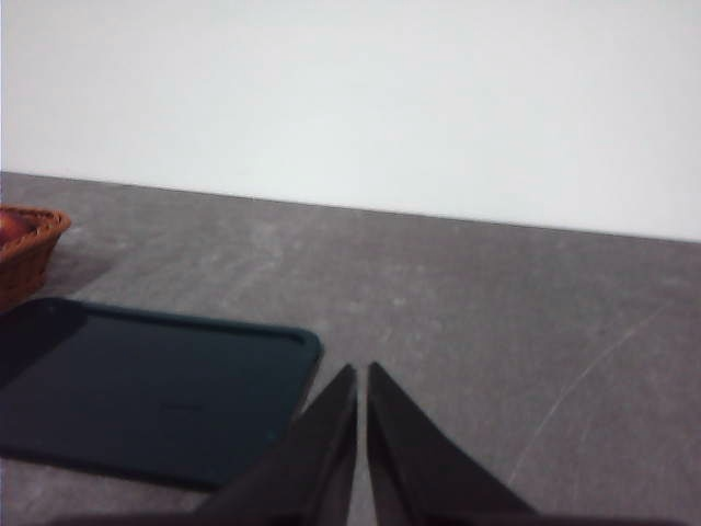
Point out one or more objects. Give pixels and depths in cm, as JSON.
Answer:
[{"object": "tray", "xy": [141, 395], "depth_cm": 33.8}]

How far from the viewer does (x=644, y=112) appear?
0.620 m

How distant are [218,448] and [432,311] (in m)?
0.238

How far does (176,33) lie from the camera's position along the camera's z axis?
678 millimetres

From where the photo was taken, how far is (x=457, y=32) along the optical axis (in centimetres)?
61.9

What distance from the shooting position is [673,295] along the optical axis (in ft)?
1.716

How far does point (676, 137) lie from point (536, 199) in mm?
181

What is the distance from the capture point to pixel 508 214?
2.305ft

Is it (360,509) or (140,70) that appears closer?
(360,509)

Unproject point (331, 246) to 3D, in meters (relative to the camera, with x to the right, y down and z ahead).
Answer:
(-0.034, -0.019, 0.602)

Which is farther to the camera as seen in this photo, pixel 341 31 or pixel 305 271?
pixel 341 31

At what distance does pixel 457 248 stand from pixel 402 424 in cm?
53.9

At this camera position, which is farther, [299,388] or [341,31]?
[341,31]

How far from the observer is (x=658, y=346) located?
0.431m

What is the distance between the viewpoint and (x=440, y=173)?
695 millimetres

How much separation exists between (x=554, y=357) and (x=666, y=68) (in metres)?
0.421

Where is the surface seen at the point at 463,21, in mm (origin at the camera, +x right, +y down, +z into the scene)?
(129, -297, 613)

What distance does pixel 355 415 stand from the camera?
11.1cm
